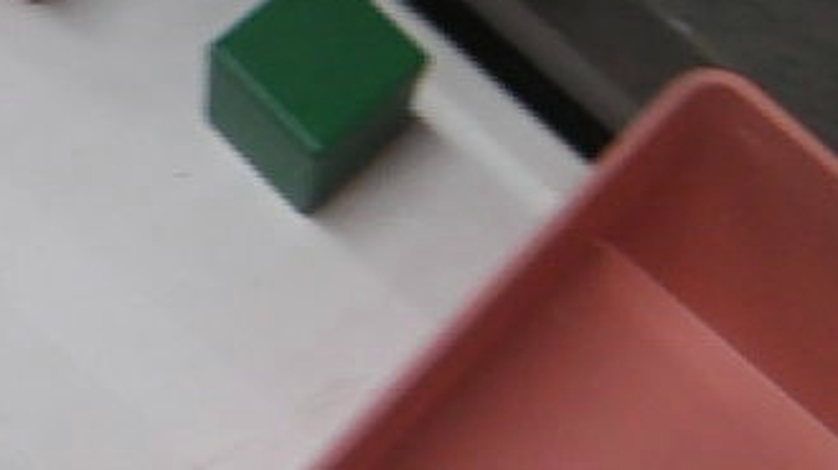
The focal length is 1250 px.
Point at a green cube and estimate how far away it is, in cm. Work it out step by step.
Pixel: (313, 80)
Opposite edges: (240, 151), (380, 11)
Size in pixels = √((380 - 240)² + (151 - 11)²) = 198 px
True size ≈ 6.4 cm
Distance from the camera = focal length · true size / size in pixels = 1250 · 6.4 / 198 = 40.4 cm
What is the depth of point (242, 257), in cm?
40.5
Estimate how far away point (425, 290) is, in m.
0.409
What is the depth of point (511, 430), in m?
0.394
